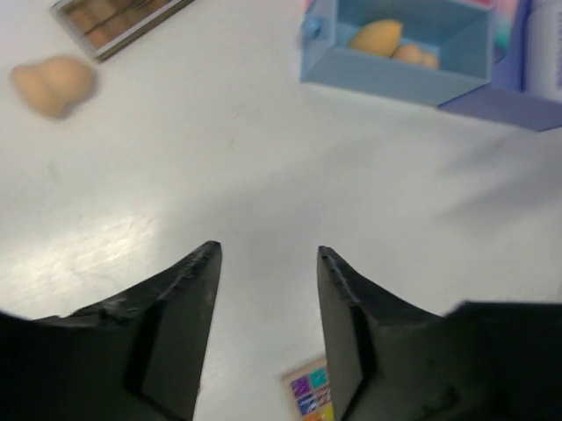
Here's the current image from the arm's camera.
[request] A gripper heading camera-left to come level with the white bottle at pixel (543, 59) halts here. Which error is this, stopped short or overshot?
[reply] overshot
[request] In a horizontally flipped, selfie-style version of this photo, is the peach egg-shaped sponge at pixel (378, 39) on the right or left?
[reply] left
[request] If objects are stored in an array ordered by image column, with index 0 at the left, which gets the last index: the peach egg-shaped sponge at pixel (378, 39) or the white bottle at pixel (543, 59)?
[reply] the white bottle
